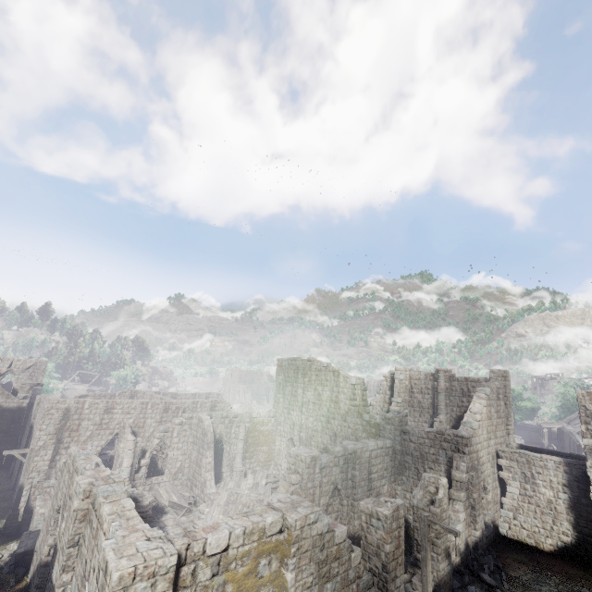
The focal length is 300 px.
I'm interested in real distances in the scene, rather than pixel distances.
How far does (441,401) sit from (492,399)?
19.7 feet

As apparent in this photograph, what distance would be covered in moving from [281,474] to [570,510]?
23.0m

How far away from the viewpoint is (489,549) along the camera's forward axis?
18641 mm

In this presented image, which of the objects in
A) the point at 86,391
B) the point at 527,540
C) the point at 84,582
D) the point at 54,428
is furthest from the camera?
the point at 86,391

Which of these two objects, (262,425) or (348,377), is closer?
(348,377)

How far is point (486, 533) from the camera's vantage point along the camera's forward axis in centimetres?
1955

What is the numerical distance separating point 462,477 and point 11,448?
41872 millimetres

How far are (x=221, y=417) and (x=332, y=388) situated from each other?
36.1 feet

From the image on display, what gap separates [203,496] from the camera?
22641mm

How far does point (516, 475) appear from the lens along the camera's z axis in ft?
69.9

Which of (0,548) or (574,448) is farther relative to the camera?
(574,448)

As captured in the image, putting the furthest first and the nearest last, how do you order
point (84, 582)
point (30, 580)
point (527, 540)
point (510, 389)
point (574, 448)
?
point (574, 448) → point (510, 389) → point (527, 540) → point (30, 580) → point (84, 582)

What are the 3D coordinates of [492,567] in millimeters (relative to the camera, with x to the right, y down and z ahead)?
(11019, 15220, 16594)

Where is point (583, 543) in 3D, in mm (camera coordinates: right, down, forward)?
(17845, 15373, 18391)

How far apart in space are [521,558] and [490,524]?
2.39 m

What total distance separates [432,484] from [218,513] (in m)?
14.3

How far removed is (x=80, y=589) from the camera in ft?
26.8

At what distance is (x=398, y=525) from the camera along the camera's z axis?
40.6 feet

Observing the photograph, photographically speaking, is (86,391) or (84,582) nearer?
(84,582)

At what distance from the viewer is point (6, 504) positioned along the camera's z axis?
2139 cm

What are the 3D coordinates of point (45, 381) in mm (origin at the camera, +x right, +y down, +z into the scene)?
(-47892, 16377, 56656)

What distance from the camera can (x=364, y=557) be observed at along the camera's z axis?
12.3 m

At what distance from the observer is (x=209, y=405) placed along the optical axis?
105 ft
